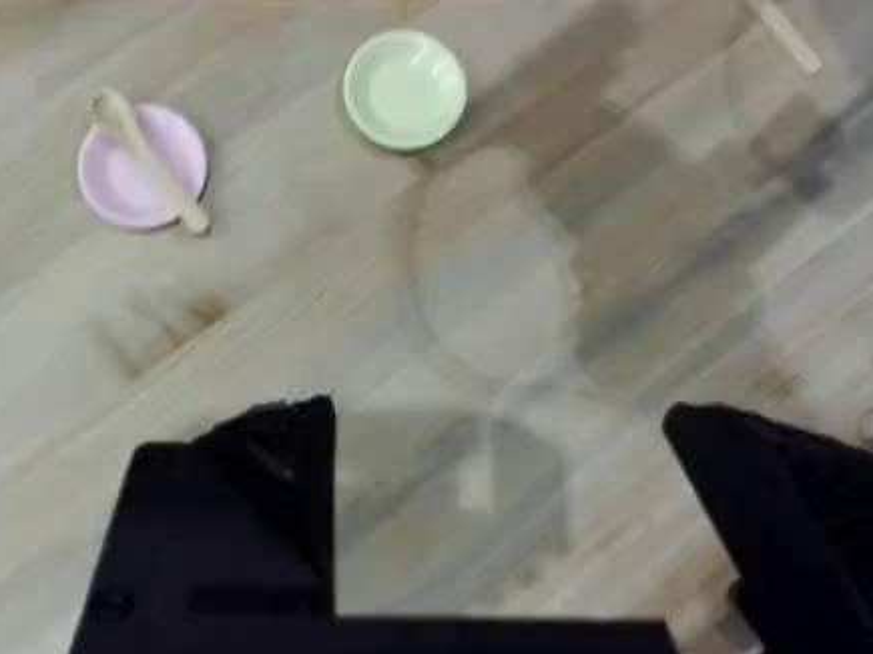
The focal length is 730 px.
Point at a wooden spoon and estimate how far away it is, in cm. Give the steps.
Location: (113, 109)
Edge pixels: (98, 91), (199, 236)
Span in the image = √((199 − 98)² + (236 − 91)²) = 177 px
True span ≈ 11.6 cm
Distance = focal length × true span / span in the image = 730 × 11.6 / 177 = 47.8 cm
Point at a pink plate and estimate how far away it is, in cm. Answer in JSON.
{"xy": [117, 191], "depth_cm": 45.7}
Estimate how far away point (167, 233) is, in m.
0.459
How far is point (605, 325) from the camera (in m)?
0.465
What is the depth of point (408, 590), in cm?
43.7
